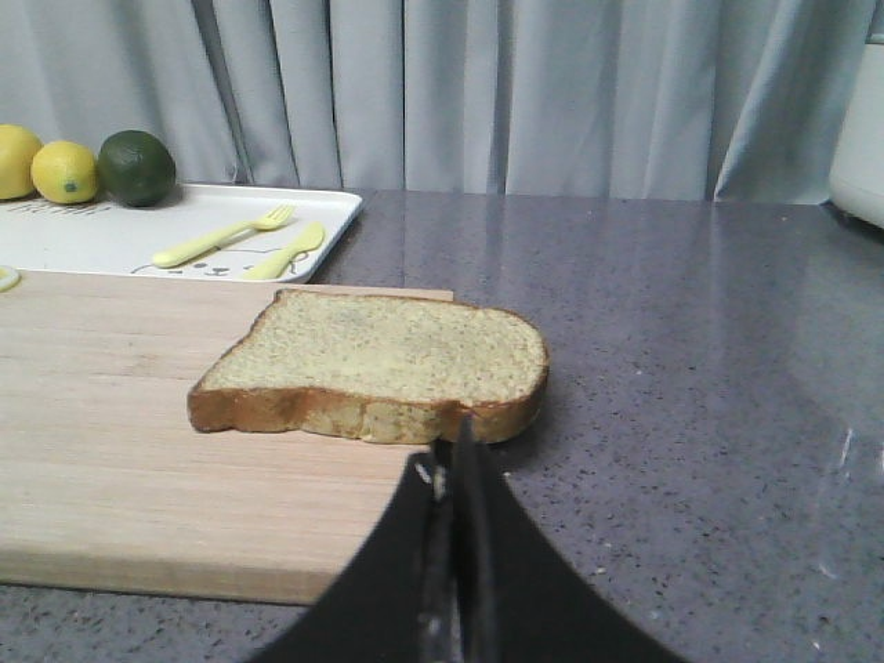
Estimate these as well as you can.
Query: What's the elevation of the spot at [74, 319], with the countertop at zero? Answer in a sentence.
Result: Its height is 16 mm.
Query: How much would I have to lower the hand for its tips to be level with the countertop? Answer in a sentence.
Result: The drop is 94 mm.
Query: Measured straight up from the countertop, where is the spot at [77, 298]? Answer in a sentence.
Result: Its height is 16 mm.
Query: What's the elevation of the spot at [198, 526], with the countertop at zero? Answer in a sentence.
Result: It's 16 mm up.
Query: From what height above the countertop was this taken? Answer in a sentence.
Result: The camera is at 169 mm.
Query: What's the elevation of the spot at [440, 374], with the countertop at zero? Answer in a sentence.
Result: It's 34 mm up.
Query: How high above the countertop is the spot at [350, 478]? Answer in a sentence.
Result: Its height is 16 mm.
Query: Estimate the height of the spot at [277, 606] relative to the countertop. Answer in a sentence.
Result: It's 0 mm up.
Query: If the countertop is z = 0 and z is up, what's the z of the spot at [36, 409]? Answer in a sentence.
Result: Its height is 15 mm.
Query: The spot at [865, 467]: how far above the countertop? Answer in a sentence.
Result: It's 0 mm up.
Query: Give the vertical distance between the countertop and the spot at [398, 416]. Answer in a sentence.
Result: It's 29 mm up.
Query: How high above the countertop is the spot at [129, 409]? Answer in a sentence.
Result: It's 15 mm up.
